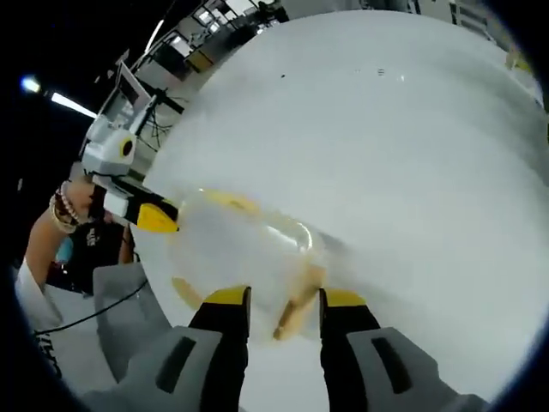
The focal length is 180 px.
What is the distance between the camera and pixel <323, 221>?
I'd say 19.4 centimetres.

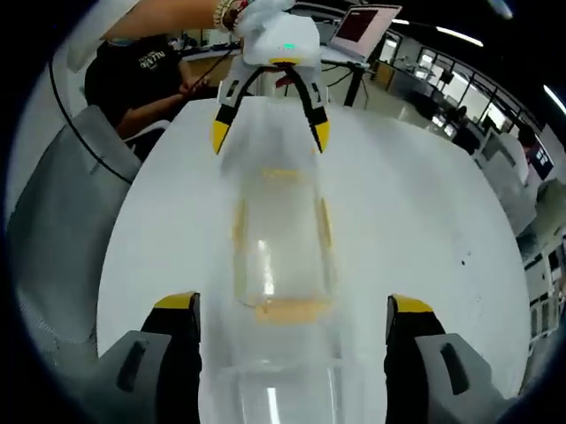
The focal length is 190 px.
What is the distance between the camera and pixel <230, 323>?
I'd say 16.0 centimetres.

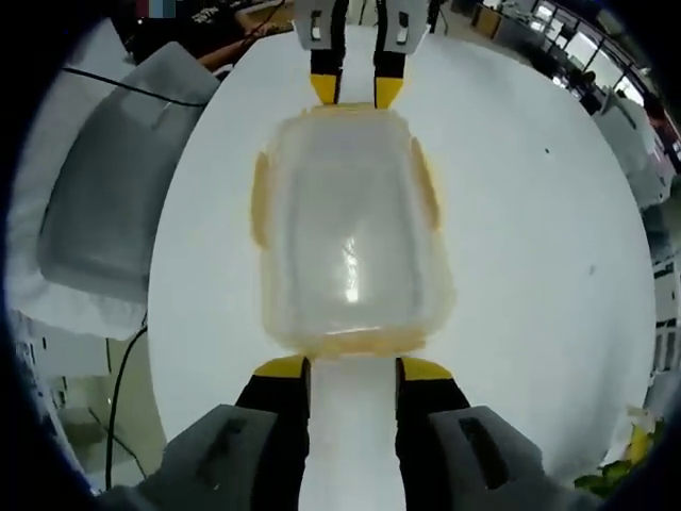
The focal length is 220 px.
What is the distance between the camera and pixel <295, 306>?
I'd say 18.2 centimetres.

